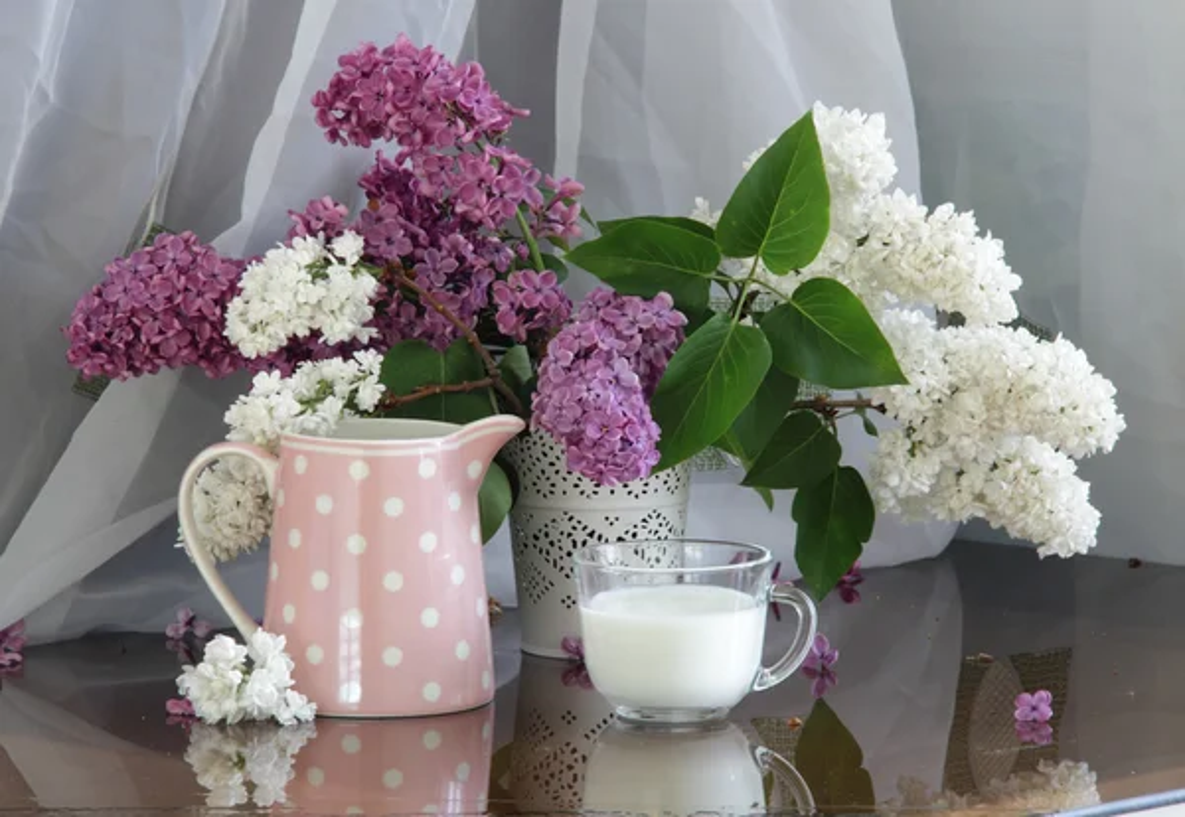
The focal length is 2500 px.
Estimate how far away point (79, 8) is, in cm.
147.9
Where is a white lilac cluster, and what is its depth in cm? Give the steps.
Pixel: (893, 233)
Edges: (759, 150), (1016, 316)
Apparent span = sqrt((1016 - 759)**2 + (316 - 150)**2) = 306 px
Physical span ~ 17.2 cm
Distance = focal length * physical span / apparent span = 2500 * 17.2 / 306 = 140.5 cm
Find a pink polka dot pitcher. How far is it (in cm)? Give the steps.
Pixel: (372, 561)
Edges: (344, 423), (407, 715)
Apparent span = sqrt((407 - 344)**2 + (715 - 423)**2) = 299 px
Physical span ~ 15.6 cm
Distance = focal length * physical span / apparent span = 2500 * 15.6 / 299 = 130.4 cm
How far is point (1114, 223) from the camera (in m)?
1.749
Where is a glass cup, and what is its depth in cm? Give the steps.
Pixel: (682, 626)
Edges: (581, 620), (814, 634)
Apparent span = sqrt((814 - 581)**2 + (634 - 620)**2) = 233 px
Physical span ~ 12.1 cm
Distance = focal length * physical span / apparent span = 2500 * 12.1 / 233 = 129.8 cm
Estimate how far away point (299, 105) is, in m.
1.493
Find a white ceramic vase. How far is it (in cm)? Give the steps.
Pixel: (573, 527)
Edges: (522, 646), (682, 464)
Apparent span = sqrt((682 - 522)**2 + (646 - 464)**2) = 242 px
Physical span ~ 14.0 cm
Distance = focal length * physical span / apparent span = 2500 * 14.0 / 242 = 144.6 cm
